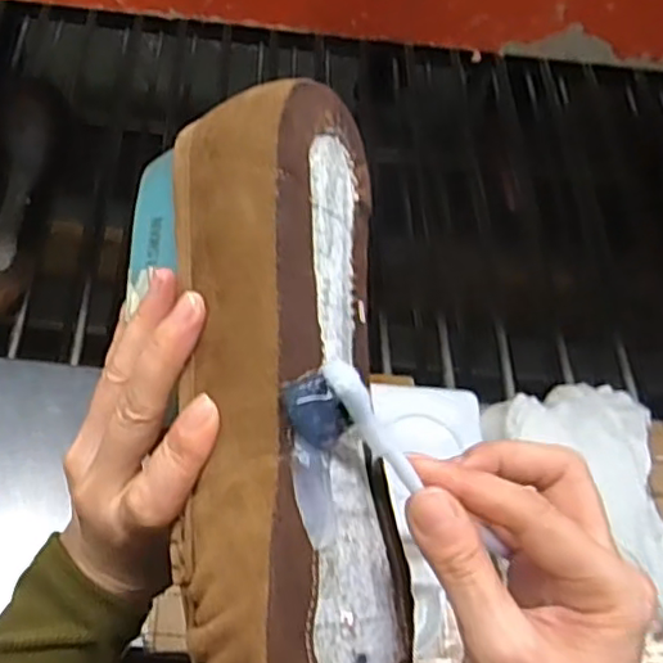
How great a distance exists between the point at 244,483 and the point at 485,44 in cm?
29.8

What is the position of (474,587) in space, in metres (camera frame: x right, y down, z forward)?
(0.044, 0.084, 0.259)

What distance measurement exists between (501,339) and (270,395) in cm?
65.8

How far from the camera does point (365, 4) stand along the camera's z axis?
0.385m

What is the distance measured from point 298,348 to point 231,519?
5.9 centimetres

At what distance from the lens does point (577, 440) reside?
0.674 meters

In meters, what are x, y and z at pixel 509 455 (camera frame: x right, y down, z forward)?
(0.062, 0.046, 0.296)

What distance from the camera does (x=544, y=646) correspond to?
0.258 meters

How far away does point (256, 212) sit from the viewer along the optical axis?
0.806ft

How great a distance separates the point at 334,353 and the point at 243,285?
0.040 metres

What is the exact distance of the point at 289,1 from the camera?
38.1 cm

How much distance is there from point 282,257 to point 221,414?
0.181 ft

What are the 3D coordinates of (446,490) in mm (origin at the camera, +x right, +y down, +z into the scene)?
(36, 54, 267)

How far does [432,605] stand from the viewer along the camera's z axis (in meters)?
0.582

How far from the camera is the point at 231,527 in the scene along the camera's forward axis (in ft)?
0.725

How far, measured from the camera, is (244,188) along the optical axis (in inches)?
9.78

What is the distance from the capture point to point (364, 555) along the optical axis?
256mm
